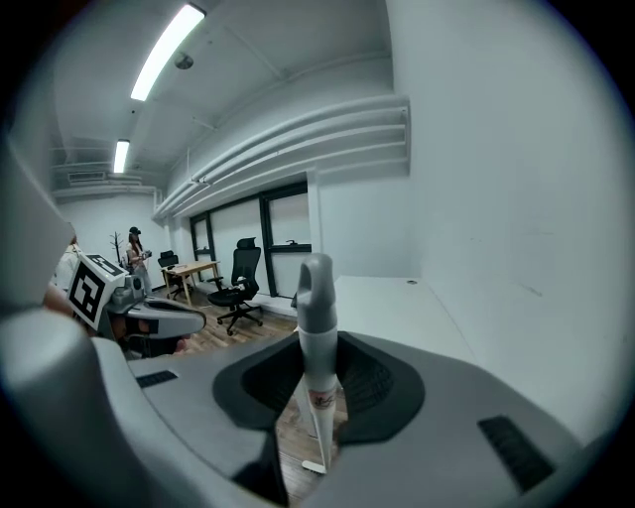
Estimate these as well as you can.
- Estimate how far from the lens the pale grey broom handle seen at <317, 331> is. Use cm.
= 8
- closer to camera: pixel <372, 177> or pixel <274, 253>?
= pixel <372, 177>
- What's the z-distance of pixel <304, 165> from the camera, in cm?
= 155
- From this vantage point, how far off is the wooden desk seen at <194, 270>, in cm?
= 203
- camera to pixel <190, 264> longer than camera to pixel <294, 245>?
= yes
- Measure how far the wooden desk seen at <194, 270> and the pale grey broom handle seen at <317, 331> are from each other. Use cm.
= 283
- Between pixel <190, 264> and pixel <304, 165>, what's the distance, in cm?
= 282
